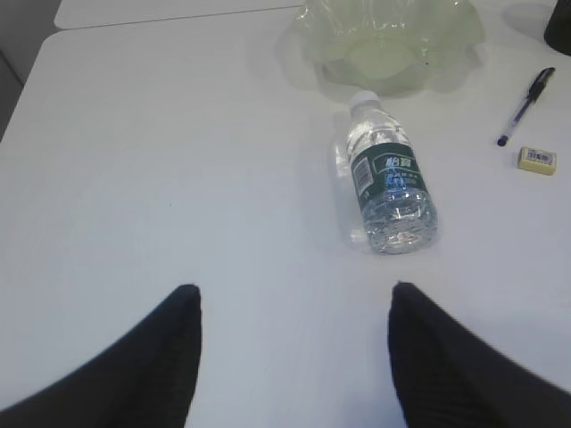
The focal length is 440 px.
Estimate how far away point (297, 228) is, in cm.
41.0
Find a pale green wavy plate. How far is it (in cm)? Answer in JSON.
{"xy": [393, 37], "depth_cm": 58.7}
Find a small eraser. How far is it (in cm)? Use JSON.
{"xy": [537, 160], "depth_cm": 43.2}
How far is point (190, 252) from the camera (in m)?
0.400
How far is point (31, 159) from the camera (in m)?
0.485
